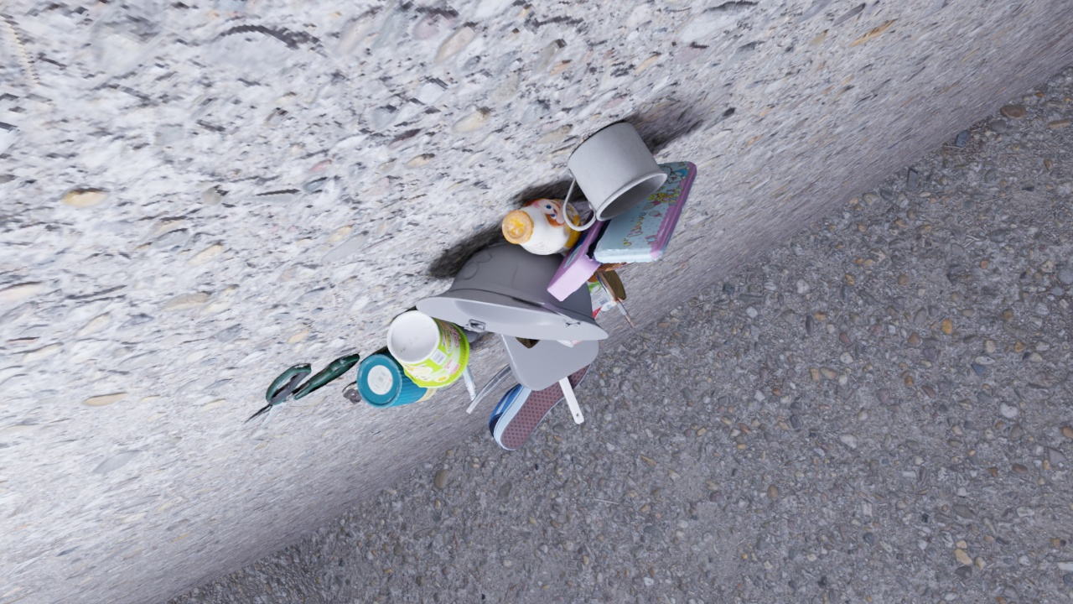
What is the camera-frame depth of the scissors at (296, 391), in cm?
105.0
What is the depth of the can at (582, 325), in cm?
122.3
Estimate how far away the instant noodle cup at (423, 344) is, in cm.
102.6
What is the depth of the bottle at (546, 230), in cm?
84.5
